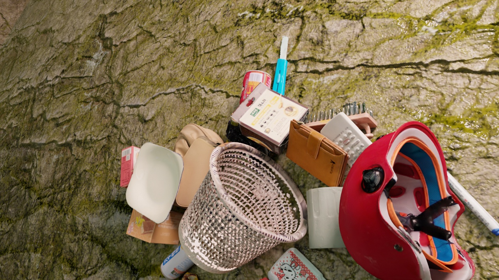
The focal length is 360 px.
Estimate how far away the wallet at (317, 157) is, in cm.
68.4
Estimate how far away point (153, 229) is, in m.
0.84
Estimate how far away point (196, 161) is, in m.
0.81
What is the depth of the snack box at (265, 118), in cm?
76.0
